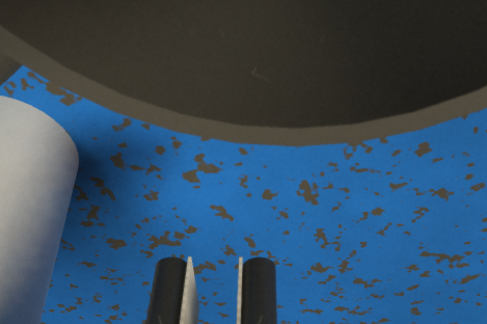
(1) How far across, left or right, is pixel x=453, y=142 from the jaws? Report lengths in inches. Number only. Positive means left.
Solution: -3.2
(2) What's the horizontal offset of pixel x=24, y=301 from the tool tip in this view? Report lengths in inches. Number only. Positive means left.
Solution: 2.2
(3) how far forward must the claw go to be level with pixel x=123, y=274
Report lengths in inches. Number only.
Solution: 3.0
